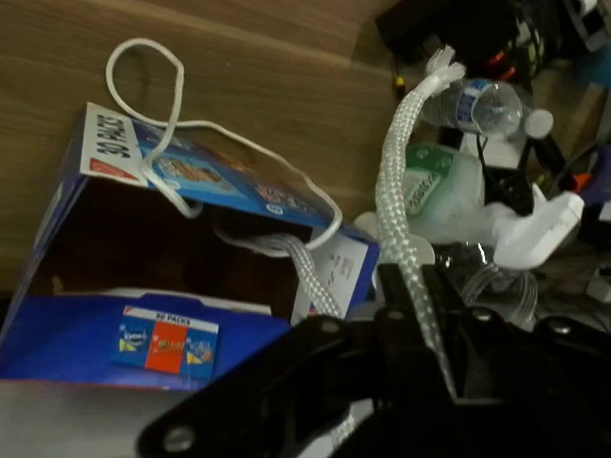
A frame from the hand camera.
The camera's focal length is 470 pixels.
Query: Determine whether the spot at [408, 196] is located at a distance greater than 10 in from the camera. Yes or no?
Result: yes
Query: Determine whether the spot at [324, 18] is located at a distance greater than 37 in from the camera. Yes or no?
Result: no
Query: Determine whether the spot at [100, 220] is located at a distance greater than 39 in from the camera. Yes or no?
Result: no
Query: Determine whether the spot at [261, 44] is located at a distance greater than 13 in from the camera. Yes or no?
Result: yes
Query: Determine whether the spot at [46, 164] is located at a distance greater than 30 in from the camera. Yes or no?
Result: no
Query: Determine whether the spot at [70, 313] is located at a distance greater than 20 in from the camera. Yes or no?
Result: no
